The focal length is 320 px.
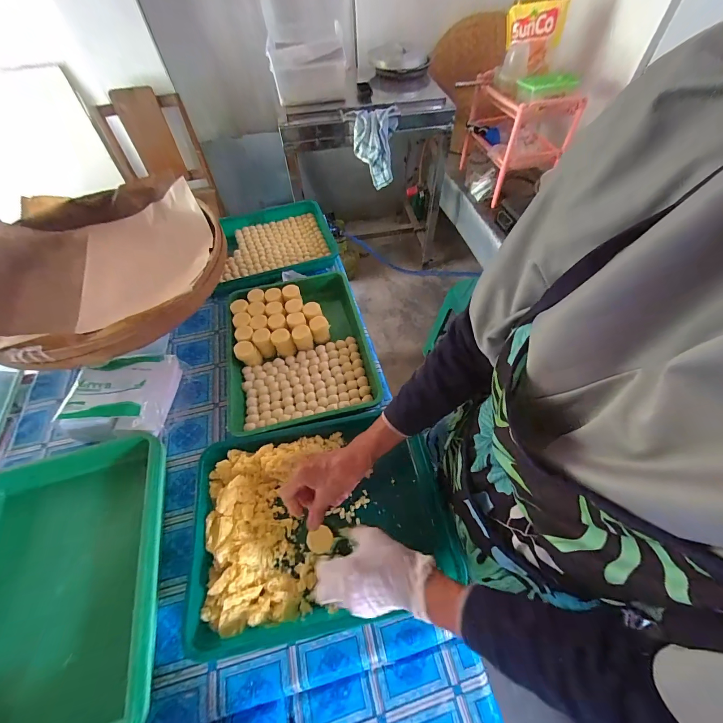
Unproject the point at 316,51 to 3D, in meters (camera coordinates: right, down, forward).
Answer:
(-0.151, -1.046, 1.094)

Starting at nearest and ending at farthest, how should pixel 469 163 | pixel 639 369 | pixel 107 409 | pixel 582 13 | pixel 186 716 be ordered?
pixel 639 369
pixel 186 716
pixel 107 409
pixel 582 13
pixel 469 163

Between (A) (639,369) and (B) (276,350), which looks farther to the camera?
(B) (276,350)

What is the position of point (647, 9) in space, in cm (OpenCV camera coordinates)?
(85.9, -105.9, 97.5)

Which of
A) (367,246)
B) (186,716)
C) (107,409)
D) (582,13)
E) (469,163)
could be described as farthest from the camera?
(367,246)

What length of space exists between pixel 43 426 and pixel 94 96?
5.687ft

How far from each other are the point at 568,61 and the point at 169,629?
193.3 cm

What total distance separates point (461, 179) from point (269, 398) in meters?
1.462

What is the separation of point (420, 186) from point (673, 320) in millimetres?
1743

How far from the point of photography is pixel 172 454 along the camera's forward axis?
0.560 meters

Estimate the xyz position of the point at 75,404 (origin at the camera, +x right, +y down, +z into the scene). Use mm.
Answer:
(-482, 72, 545)

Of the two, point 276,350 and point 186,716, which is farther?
point 276,350

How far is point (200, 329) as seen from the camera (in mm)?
719

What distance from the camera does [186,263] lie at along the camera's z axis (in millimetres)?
676

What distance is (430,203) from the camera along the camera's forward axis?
5.573ft

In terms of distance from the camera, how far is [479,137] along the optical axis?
140.8 cm

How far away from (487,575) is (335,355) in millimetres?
428

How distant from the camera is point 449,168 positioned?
162.3cm

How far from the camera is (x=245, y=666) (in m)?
0.406

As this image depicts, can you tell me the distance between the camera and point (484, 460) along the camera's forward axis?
1.204 ft

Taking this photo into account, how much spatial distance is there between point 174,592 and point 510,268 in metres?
0.584

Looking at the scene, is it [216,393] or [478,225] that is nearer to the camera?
[216,393]

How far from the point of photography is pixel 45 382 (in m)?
0.639
